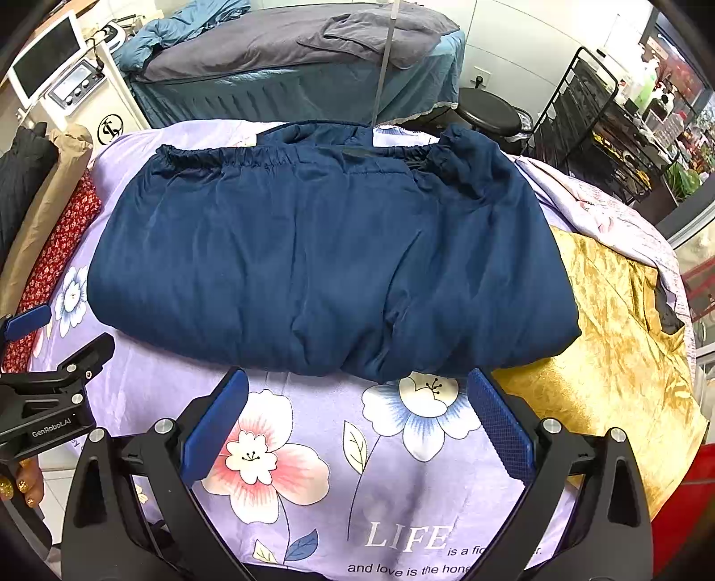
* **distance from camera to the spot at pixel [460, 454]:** 23.6cm.
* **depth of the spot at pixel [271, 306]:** 21.3cm.
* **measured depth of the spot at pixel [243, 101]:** 89.9cm.
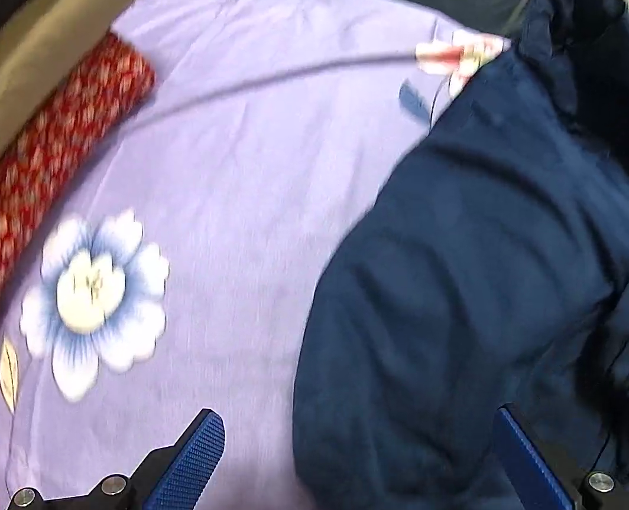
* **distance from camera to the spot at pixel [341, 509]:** 17.0cm.
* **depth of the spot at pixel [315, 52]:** 34.0cm.
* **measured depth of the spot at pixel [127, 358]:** 22.5cm.
